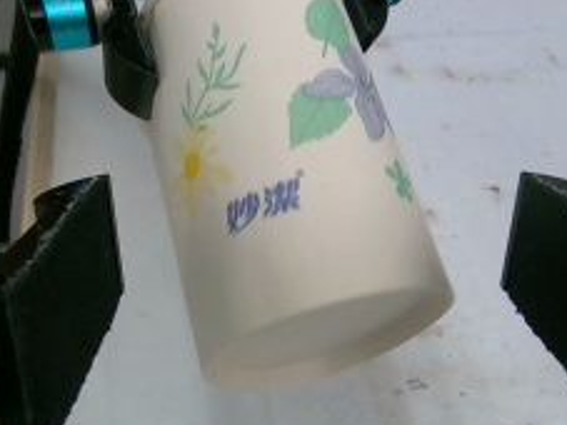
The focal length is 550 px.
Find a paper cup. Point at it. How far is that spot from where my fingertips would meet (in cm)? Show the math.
Where the fingertips would meet: pixel (312, 268), depth ≈ 11.2 cm
Paper cup: pixel (315, 281), depth ≈ 9.0 cm
Ahead = object depth − fingertip depth = 9.0 − 11.2 = -2.2 cm
Right of the fingertips ≈ -0.1 cm
Down from the fingertips ≈ 0.1 cm
Total distance = √(ahead² + right² + down²) = √((-2.2)² + (-0.1)² + 0.1²) = 2.2 cm
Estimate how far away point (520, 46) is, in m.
0.44
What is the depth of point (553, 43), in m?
0.45
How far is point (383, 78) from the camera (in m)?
0.40
